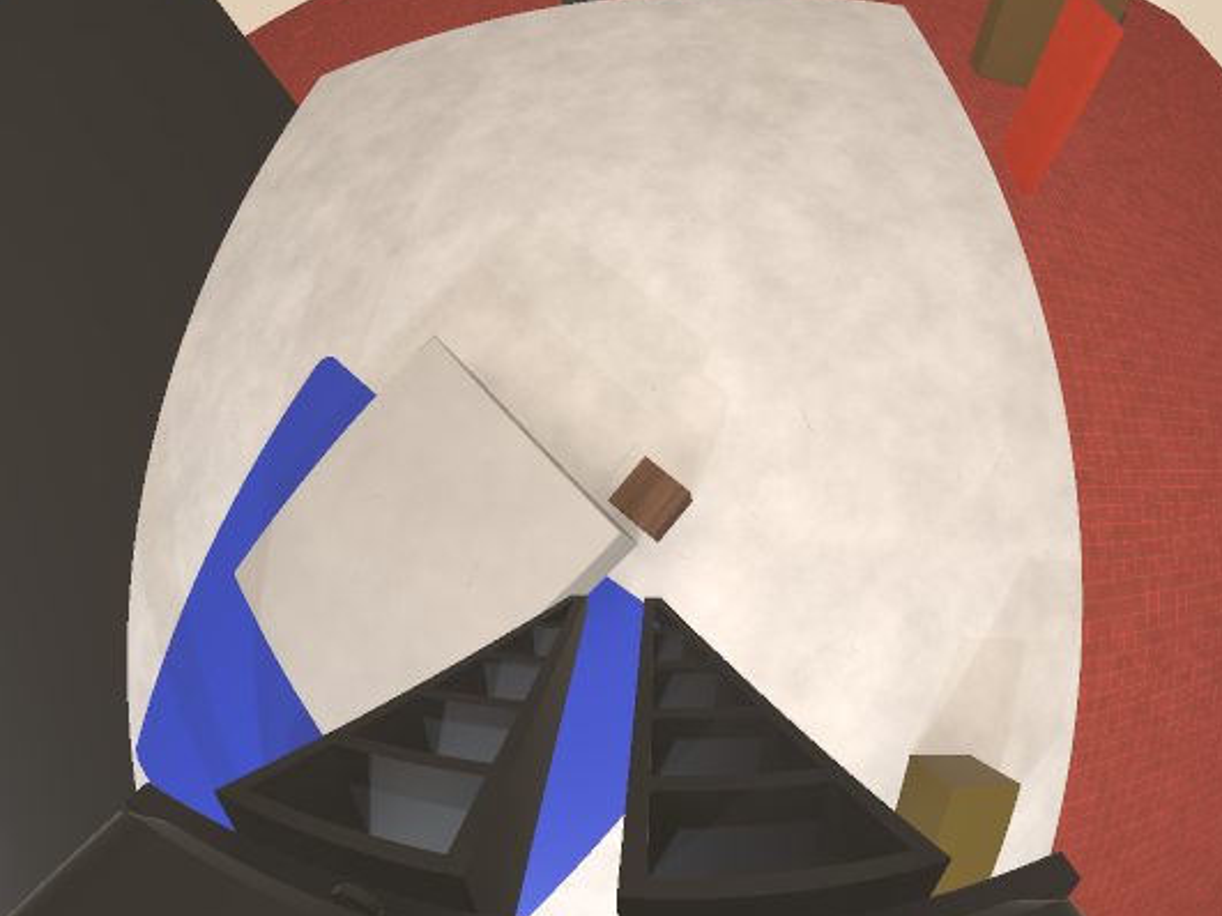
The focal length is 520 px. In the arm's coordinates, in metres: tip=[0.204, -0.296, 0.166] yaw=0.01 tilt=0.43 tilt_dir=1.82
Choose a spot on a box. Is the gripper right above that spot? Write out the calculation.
Box: pixel (419, 542)
Spot straight below the gripper: (676, 597)
Offset right in the picture: about -0.150 m
Offset up in the picture: about 0.026 m
Picture right, in the arm's axes = (cos(yaw), sin(yaw)) = (cos(0.01), sin(0.01)) = (1.000, 0.010)
Picture up, in the arm's axes = (-sin(yaw), cos(yaw)) = (-0.010, 1.000)
Move = offset right * picture right + offset up * picture up = -0.150 * (1.000, 0.010) + 0.026 * (-0.010, 1.000) = (-0.150, 0.024) m
Target = tip + move = (0.204, -0.296) + (-0.150, 0.024) = (0.054, -0.272) m
Length of the move = sqrt((-0.150)^2 + 0.024^2) = 0.152 m
Lined up (within 0.02 m)? 0.152 >= 0.02, so no
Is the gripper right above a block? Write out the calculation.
Block: pixel (652, 498)
Spot straight below the gripper: (676, 597)
Offset right in the picture: about -0.012 m
Offset up in the picture: about 0.059 m
Picture right, in the arm's axes = (cos(yaw), sin(yaw)) = (cos(0.01), sin(0.01)) = (1.000, 0.010)
Picture up, in the arm's axes = (-sin(yaw), cos(yaw)) = (-0.010, 1.000)
Move = offset right * picture right + offset up * picture up = -0.012 * (1.000, 0.010) + 0.059 * (-0.010, 1.000) = (-0.013, 0.059) m
Target = tip + move = (0.204, -0.296) + (-0.013, 0.059) = (0.191, -0.237) m
Length of the move = sqrt((-0.013)^2 + 0.059^2) = 0.060 m
Lined up (within 0.02 m)? 0.060 >= 0.02, so no
